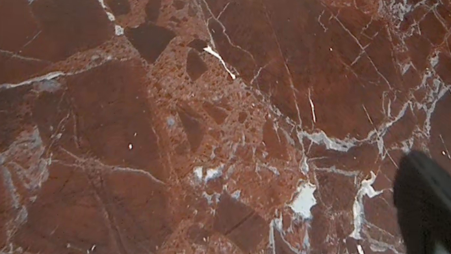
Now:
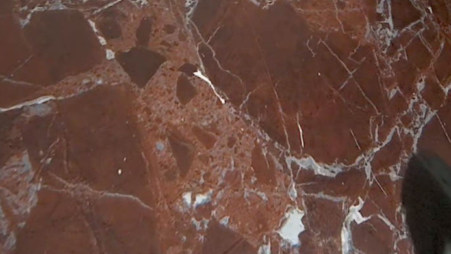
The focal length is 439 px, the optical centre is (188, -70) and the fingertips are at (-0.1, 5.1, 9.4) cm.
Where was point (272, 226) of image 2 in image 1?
[284, 200]
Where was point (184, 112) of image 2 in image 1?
[194, 87]
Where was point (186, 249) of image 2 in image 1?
[198, 222]
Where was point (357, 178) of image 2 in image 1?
[369, 152]
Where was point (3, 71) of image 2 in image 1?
[11, 47]
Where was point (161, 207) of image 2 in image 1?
[172, 181]
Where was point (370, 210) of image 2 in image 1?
[382, 184]
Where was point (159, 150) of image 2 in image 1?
[170, 125]
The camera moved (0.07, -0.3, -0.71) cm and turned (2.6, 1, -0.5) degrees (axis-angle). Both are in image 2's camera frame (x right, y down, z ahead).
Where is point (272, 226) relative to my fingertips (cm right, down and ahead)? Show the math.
Match in image 1: (284, 200)
Lens distortion: small
With the camera's turn undone = (284, 200) rotated by (-2.6, -1, 0.5) degrees = (276, 228)
Parallax in x = 276 − 272 = 4 px, too small to triangulate
Estimated depth ≈ 26.2 cm
Right of the camera ≈ 5.0 cm
Down from the camera ≈ 16.5 cm
Offset = (right, down, depth) − fingertips = (5.0, 16.5, 26.2) − (-0.1, 5.1, 9.4) = (5.1, 11.4, 16.8) cm
Is that point where the fingertips would close? no
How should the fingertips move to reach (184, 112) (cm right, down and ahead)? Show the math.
Match in image 1: (194, 87)
Lens distortion: small
With the camera's turn undone = (194, 87) rotated by (-2.6, -1, 0.5) degrees = (185, 110)
Parallax in y = 110 − 112 = -2 px, too small to triangulate
Estimated depth ≈ 27.6 cm
Right of the camera ≈ -0.3 cm
Down from the camera ≈ 10.6 cm
Offset = (right, down, depth) − fingertips = (-0.3, 10.6, 27.6) − (-0.1, 5.1, 9.4) = (-0.2, 5.5, 18.2) cm
Is that point where the fingertips would close? no
